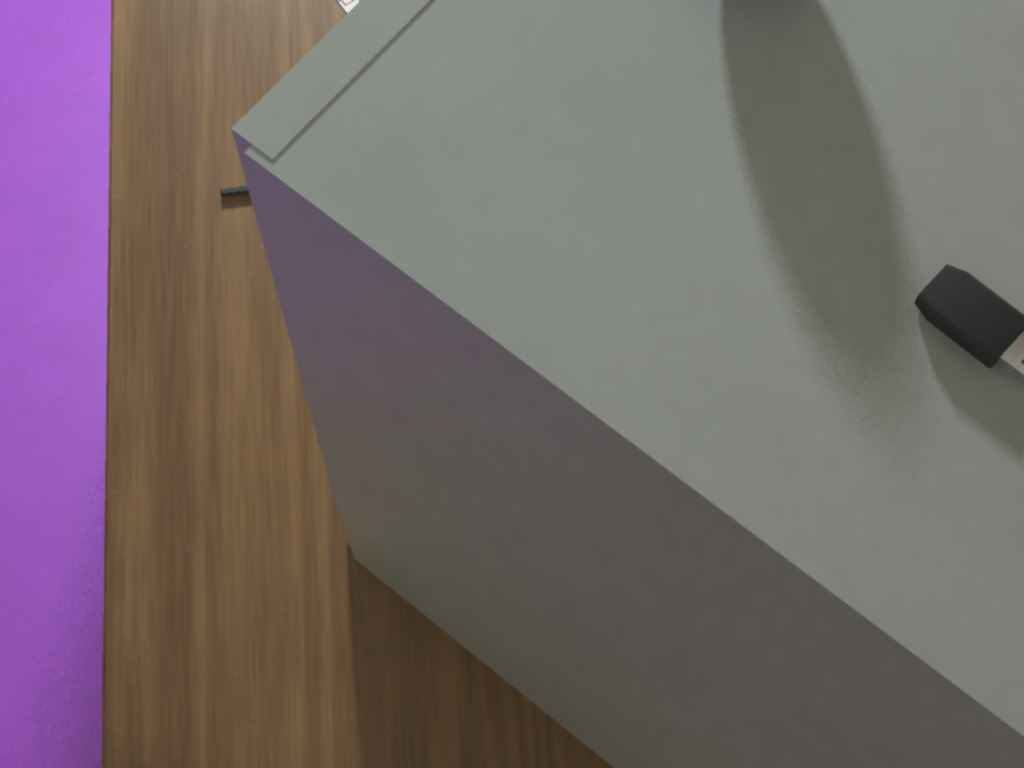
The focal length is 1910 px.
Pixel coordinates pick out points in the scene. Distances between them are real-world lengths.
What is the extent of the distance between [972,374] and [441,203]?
0.162 meters

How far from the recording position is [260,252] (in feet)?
3.308

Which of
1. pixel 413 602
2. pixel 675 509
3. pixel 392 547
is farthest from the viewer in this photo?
pixel 413 602

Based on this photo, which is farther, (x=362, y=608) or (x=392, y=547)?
(x=362, y=608)

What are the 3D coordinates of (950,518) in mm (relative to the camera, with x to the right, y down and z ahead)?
(121, 37, 528)

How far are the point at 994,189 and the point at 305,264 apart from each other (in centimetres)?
21.7

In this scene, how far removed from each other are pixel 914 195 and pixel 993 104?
4.1 centimetres

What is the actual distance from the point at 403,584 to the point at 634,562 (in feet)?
0.986

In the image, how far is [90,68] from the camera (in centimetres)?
201.8

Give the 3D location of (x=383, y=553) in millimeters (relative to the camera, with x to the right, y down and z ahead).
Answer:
(-59, 78, 885)

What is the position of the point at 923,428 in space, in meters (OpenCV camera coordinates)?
(0.116, 0.013, 0.539)

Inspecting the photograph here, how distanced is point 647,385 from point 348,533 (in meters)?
0.385

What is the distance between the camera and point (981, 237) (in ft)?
1.845

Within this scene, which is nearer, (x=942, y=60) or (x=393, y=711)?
(x=942, y=60)

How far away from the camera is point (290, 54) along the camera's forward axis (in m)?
1.056

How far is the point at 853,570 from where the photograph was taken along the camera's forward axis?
52.3cm

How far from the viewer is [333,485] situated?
2.834 ft

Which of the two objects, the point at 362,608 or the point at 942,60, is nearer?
the point at 942,60

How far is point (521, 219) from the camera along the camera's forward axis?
22.28 inches

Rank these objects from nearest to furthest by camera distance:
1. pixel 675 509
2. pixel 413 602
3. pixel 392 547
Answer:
pixel 675 509, pixel 392 547, pixel 413 602

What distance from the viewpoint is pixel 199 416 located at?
972 mm

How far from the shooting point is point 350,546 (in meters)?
0.944

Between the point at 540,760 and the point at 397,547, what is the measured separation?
132 millimetres
